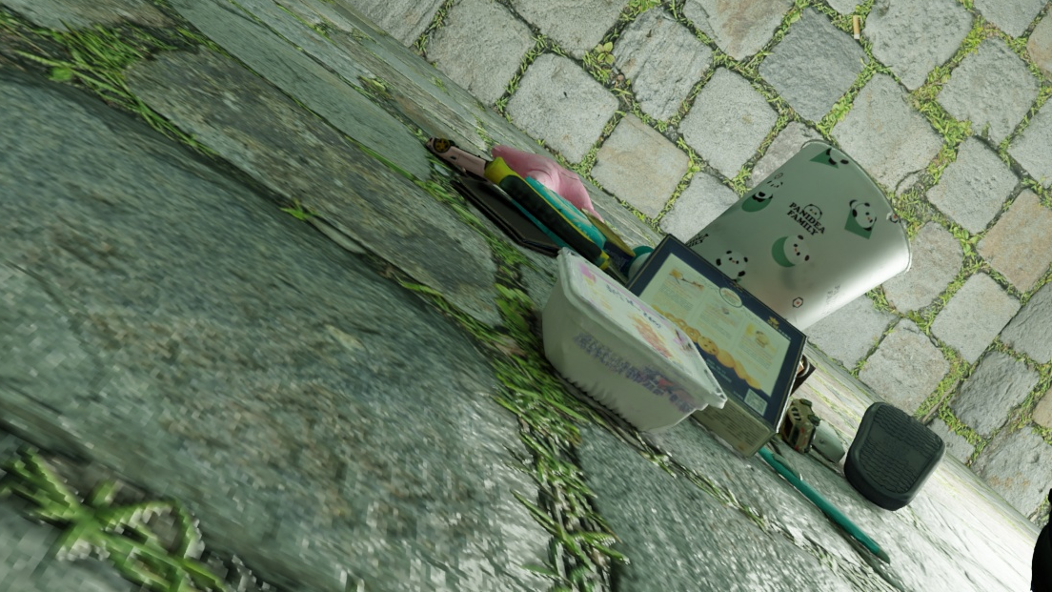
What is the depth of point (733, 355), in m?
0.81
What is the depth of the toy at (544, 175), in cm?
136.1
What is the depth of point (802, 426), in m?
0.99
